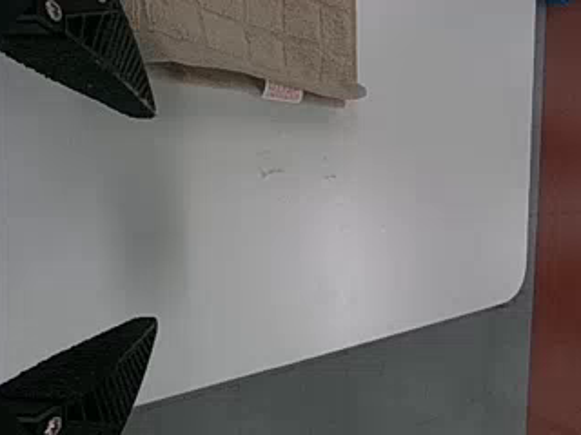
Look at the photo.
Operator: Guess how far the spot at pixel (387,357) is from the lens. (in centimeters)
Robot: 143.7 centimeters
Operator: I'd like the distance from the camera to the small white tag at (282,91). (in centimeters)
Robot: 26.1 centimeters
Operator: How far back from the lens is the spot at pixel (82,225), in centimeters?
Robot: 21.9 centimeters
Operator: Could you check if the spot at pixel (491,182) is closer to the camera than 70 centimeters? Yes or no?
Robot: yes
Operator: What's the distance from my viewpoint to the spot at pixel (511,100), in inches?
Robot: 15.6 inches
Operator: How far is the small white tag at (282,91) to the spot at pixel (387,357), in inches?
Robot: 54.0 inches
